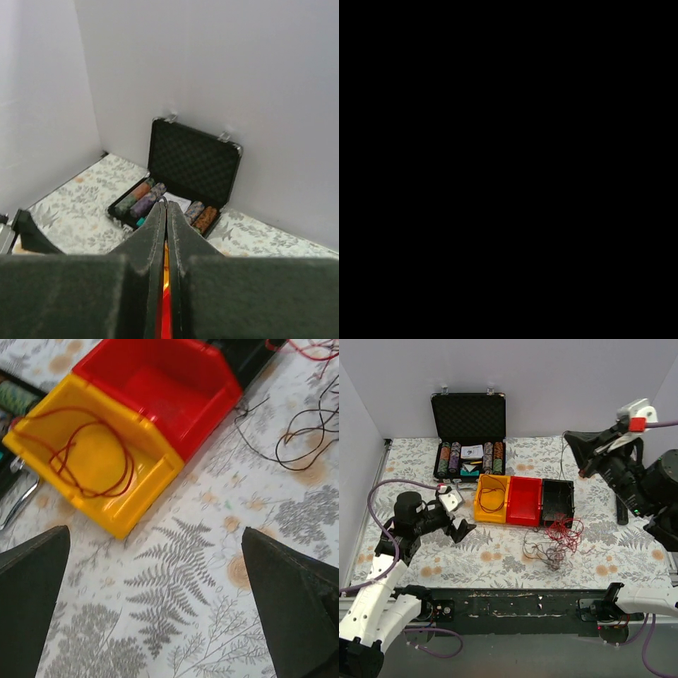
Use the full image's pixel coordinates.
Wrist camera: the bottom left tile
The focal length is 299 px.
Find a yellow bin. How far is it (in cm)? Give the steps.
Location: (126, 507)
Opposite edges: (41, 401), (154, 501)
Size in pixels = sqrt((154 - 41)^2 + (501 - 401)^2) = 151 px
Physical size: about 18.3 cm
Distance = focal length * physical size / size in pixels = 299 * 18.3 / 151 = 36.2 cm
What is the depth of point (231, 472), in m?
0.377
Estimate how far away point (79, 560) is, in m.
0.369
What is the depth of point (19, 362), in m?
0.503
